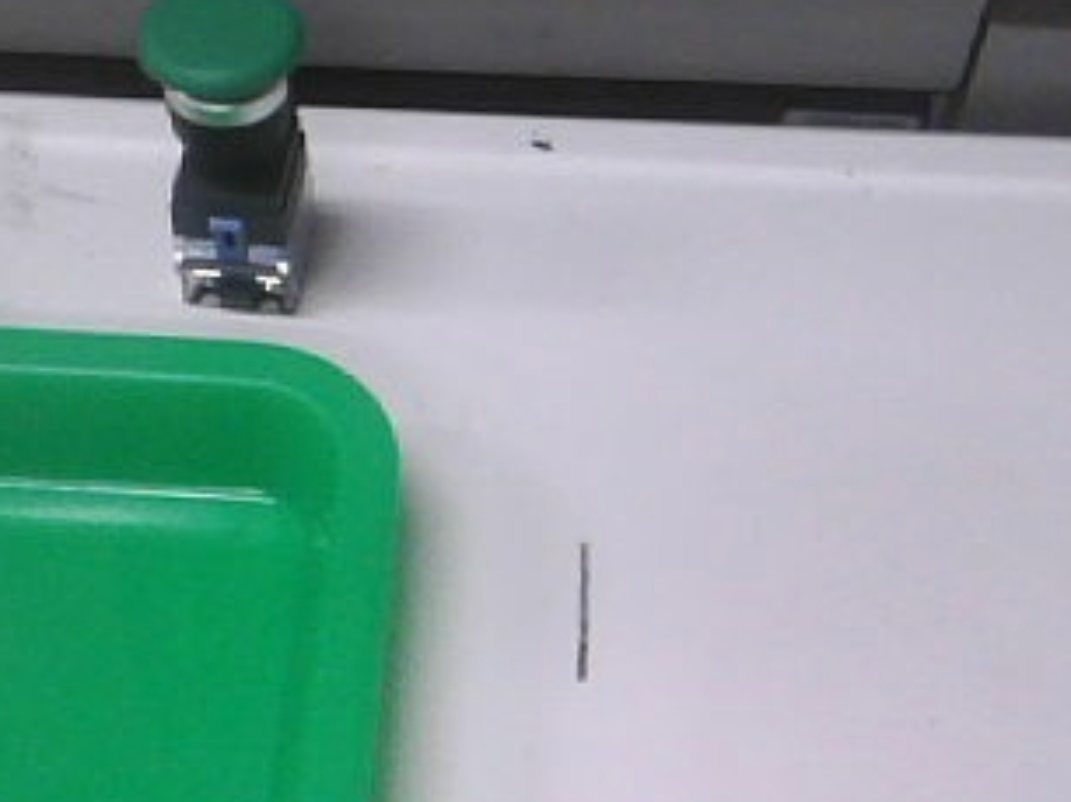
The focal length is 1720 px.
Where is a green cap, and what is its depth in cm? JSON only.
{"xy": [225, 40], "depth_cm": 38.7}
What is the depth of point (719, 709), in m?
0.378
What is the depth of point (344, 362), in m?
0.433
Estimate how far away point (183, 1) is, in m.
0.393
